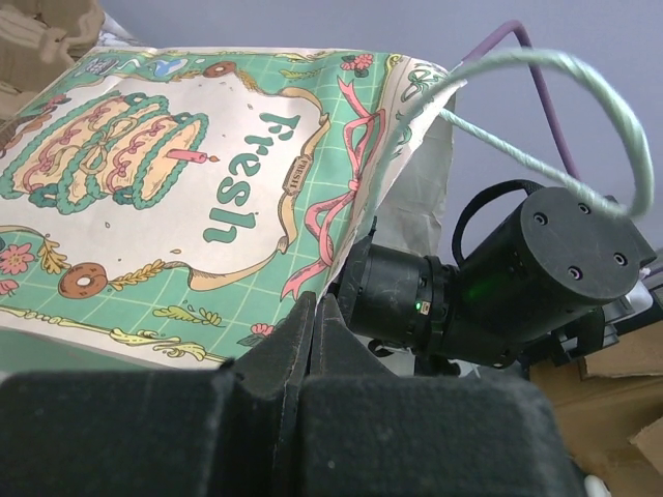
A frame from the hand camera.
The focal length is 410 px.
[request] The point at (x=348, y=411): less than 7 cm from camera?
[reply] Yes
